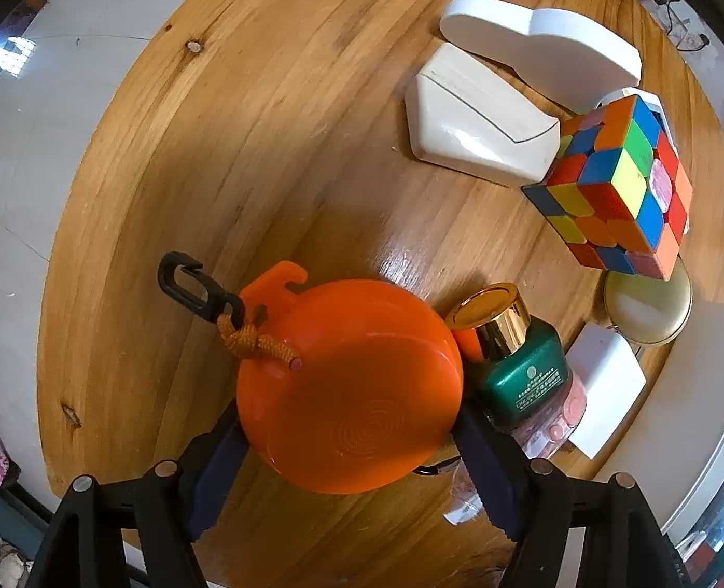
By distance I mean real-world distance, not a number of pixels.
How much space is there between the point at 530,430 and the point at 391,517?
0.102 m

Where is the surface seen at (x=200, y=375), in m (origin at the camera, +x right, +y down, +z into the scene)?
(-0.070, 0.034, 0.122)

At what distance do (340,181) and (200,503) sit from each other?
11.5cm

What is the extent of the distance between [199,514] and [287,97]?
0.466ft

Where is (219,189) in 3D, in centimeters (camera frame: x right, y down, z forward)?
(-5.5, -4.2, 11.0)

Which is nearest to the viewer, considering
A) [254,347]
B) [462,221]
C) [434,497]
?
[254,347]

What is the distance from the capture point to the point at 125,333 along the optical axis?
0.114m

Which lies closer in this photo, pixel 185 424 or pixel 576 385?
pixel 576 385

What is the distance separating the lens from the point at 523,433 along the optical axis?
0.099m

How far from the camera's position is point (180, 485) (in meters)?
0.061

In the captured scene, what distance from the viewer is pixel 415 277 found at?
12.6cm

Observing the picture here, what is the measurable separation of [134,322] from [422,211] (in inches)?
5.17

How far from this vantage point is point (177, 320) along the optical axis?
11.7cm

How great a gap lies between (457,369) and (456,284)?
4.6cm

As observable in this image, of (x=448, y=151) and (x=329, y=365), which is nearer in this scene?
(x=329, y=365)

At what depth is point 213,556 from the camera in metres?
0.143

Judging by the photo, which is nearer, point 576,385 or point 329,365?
point 329,365

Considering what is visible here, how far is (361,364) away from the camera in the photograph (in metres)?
0.082

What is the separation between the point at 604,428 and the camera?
0.120 meters

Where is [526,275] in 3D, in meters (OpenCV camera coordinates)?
(0.074, -0.010, 0.131)

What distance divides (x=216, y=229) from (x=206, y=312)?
0.147 feet

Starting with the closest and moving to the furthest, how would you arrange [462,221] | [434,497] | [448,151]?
1. [448,151]
2. [462,221]
3. [434,497]

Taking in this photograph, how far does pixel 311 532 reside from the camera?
5.70 inches
